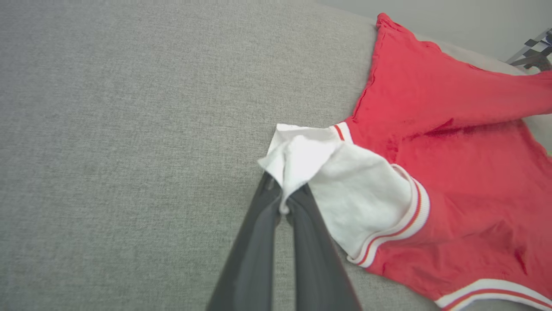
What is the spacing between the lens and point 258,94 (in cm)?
18.7

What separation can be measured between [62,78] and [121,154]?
0.281 feet

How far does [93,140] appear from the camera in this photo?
0.137m

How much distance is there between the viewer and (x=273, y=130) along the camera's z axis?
0.567ft

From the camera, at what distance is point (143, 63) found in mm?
177

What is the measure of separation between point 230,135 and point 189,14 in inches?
6.34

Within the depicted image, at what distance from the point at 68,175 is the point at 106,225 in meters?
0.041

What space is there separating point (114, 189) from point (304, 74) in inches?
7.32

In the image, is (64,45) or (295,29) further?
(295,29)

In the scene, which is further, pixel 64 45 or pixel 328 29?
pixel 328 29

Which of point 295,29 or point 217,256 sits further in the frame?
point 295,29

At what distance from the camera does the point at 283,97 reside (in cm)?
19.2

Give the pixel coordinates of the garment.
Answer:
(465, 172)

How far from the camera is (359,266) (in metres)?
0.145

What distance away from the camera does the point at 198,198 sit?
136 millimetres

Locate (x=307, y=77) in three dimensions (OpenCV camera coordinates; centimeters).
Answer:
(3.3, -7.3, 21.4)

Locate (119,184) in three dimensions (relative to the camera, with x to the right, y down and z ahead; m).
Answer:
(-0.097, 0.022, 0.128)

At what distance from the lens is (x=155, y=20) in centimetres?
20.7
